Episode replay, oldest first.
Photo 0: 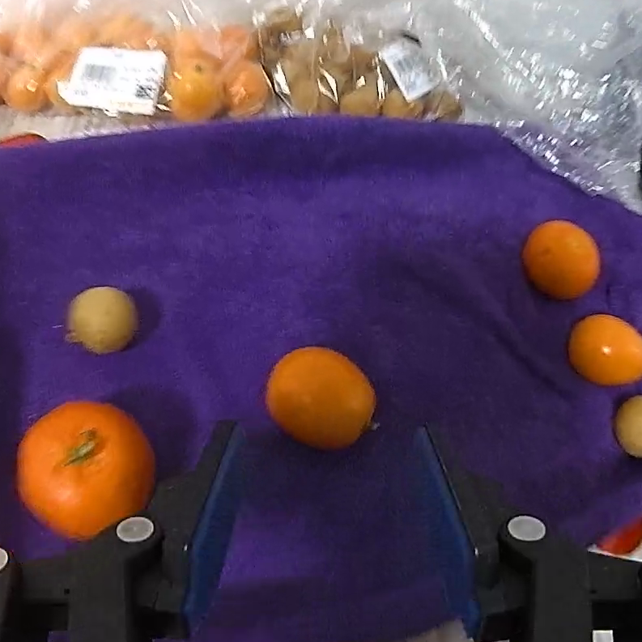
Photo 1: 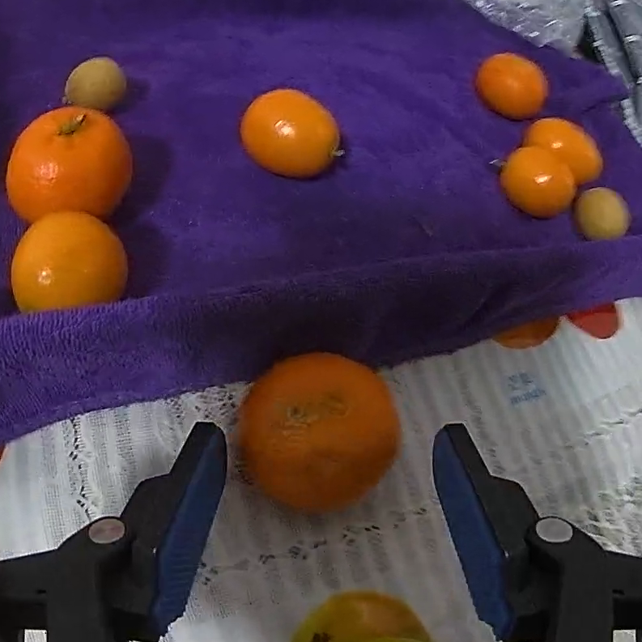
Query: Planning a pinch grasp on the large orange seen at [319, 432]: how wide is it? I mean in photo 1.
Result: 4.0 cm.
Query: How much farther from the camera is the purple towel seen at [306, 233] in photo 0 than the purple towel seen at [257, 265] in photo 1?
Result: 6.6 cm.
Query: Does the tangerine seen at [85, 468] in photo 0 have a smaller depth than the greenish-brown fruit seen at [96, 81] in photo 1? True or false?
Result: True.
